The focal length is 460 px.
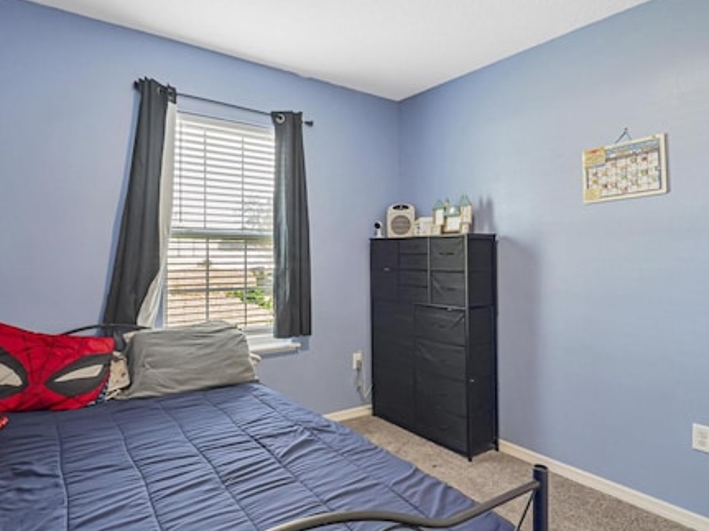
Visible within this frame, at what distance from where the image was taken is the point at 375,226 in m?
3.80

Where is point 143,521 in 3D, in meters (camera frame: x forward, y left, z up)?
(1.18, 0.57, -0.69)

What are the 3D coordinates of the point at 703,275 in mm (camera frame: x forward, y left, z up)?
(2293, -1658, -52)

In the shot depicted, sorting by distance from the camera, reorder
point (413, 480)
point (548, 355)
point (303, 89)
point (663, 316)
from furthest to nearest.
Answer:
point (303, 89)
point (548, 355)
point (663, 316)
point (413, 480)

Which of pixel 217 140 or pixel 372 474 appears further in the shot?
pixel 217 140

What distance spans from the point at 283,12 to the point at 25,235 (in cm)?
184

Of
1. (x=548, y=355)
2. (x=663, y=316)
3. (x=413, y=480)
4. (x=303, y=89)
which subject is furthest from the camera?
(x=303, y=89)

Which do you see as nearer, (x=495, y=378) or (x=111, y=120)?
(x=111, y=120)

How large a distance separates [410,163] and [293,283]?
147cm

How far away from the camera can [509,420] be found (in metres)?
3.11

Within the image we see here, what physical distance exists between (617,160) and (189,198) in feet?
8.29

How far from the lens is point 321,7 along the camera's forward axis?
2505 mm

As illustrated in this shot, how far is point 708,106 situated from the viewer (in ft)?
7.54

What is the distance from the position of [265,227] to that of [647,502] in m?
2.76

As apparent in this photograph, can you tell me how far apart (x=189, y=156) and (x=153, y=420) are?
67.7 inches

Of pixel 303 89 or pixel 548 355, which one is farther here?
pixel 303 89

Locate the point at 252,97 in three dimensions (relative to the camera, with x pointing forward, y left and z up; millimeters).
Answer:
(3175, 713, 1154)

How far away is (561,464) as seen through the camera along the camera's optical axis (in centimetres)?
282

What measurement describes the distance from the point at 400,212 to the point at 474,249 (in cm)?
84

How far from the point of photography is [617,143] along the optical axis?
261cm

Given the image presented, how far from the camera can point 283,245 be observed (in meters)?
3.22

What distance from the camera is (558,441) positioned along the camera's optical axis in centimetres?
284

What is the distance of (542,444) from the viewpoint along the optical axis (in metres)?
2.92
